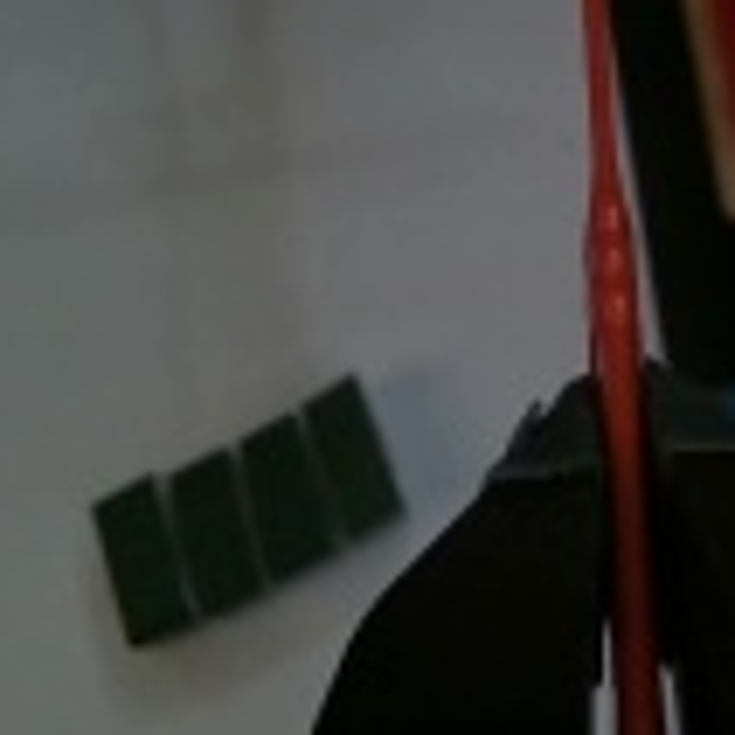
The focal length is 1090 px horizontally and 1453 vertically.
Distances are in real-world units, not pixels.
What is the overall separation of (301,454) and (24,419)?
0.101 metres

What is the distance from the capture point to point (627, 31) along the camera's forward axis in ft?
1.350

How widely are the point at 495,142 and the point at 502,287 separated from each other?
4.2 centimetres

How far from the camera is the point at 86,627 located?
0.392 metres

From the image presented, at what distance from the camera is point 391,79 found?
0.413m

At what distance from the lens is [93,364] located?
404 millimetres

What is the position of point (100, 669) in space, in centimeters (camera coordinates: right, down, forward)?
(-8.8, 7.6, 39.0)

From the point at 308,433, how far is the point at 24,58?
153 mm

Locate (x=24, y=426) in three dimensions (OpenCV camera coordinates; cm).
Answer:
(-11.6, 1.5, 40.2)

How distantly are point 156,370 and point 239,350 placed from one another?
29 mm

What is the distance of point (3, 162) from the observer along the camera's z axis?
0.415m

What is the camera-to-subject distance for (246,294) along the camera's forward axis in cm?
40.5

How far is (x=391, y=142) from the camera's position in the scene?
0.410 meters

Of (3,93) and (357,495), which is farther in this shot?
(3,93)

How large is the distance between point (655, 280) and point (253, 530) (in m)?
0.160

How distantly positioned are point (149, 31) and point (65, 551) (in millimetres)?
144

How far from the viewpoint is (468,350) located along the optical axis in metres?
0.398

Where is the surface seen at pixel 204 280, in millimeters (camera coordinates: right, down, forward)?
(-57, -24, 406)

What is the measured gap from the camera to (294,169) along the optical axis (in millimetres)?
410
